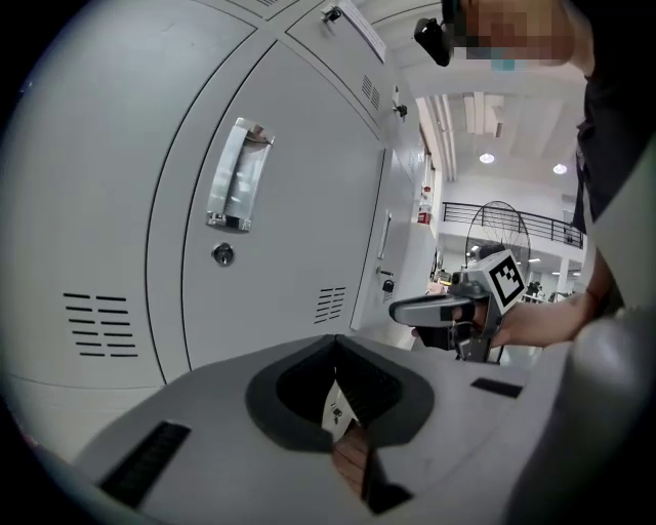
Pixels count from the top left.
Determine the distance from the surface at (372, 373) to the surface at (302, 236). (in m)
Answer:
0.165
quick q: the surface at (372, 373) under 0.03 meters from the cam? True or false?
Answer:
False.
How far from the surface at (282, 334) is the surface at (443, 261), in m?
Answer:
5.636
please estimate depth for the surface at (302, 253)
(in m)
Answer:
0.199
